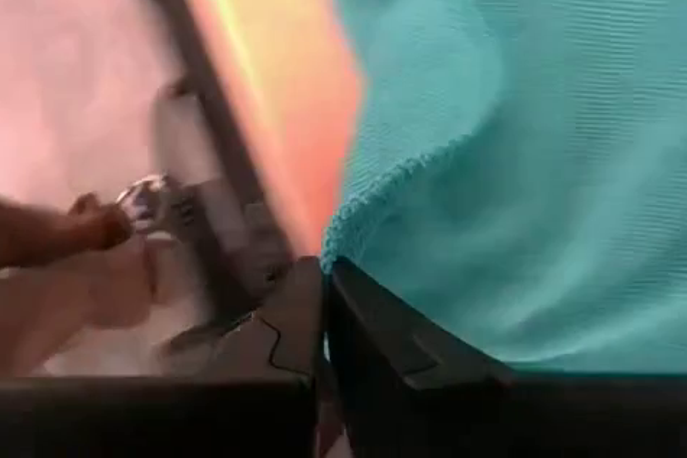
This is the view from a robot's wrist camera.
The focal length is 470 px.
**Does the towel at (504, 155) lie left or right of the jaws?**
Right

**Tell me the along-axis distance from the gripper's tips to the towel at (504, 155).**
3.0 centimetres

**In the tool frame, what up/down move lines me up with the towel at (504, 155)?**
Up: 2.2 centimetres

